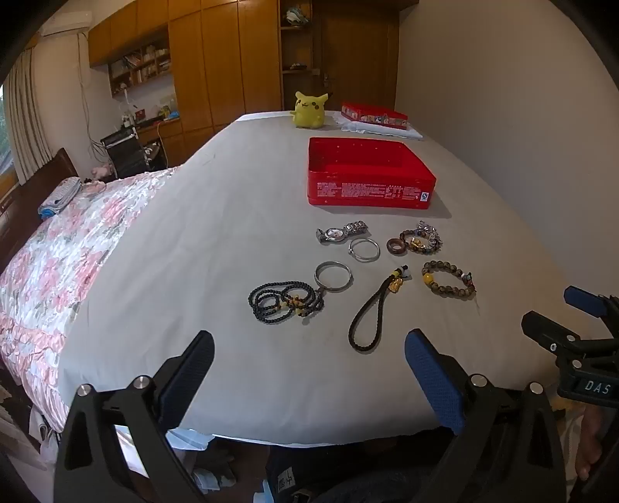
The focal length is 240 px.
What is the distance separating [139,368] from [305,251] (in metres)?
0.282

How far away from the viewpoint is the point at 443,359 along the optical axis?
0.263 feet

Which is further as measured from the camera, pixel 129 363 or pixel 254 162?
pixel 254 162

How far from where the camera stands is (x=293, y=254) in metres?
0.344

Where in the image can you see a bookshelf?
[141, 68]

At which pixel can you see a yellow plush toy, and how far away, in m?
[308,109], 0.777 m

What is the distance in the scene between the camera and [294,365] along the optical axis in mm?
232

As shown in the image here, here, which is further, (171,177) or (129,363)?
(171,177)

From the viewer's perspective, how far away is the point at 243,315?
0.273 m

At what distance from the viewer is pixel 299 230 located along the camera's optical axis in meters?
0.383

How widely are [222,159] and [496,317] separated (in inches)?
29.68

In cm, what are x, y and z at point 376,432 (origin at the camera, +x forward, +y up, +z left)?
(18.6, -16.7, -6.5)

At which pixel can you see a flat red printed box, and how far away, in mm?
(374, 113), 824 mm

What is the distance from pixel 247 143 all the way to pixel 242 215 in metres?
0.454

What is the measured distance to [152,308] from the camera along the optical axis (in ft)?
0.904

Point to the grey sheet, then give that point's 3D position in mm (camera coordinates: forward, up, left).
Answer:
(217, 240), at (370, 38, 153)

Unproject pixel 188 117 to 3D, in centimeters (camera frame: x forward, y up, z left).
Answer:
(191.7, 152.9, 127.3)

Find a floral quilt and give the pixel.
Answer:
(58, 263)

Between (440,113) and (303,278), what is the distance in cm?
200.9

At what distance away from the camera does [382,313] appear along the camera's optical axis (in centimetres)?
27.0

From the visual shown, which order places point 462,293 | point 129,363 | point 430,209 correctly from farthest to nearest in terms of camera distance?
point 430,209, point 462,293, point 129,363

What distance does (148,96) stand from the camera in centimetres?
201.3
